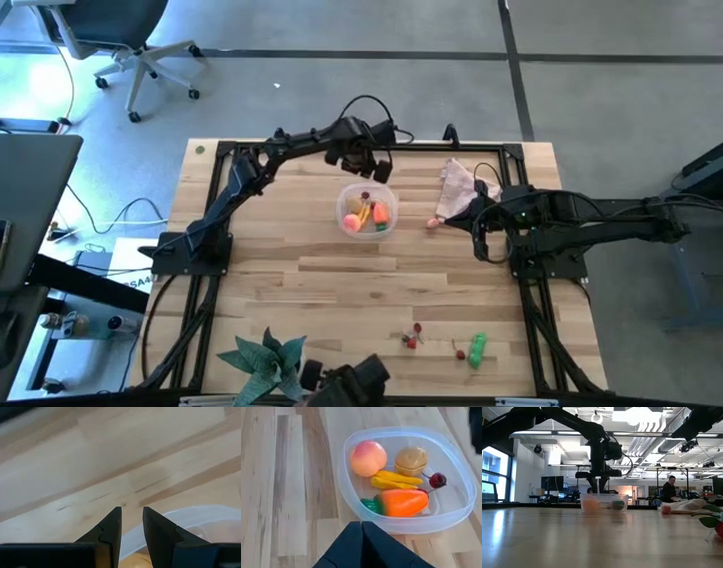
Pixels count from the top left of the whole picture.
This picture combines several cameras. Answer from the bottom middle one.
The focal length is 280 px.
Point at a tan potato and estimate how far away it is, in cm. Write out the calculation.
Location: (411, 460)
Endpoints: (396, 457), (427, 464)
Apparent span = sqrt((427 - 396)^2 + (464 - 457)^2) = 32 px
True span ≈ 4.5 cm
Distance = focal length * true span / apparent span = 280 * 4.5 / 32 = 39.4 cm
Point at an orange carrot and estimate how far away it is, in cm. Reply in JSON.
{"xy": [404, 503], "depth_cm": 36.3}
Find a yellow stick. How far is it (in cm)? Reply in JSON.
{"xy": [396, 478], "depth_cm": 39.5}
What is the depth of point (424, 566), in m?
0.070
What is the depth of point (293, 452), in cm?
46.1
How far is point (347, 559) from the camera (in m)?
0.073
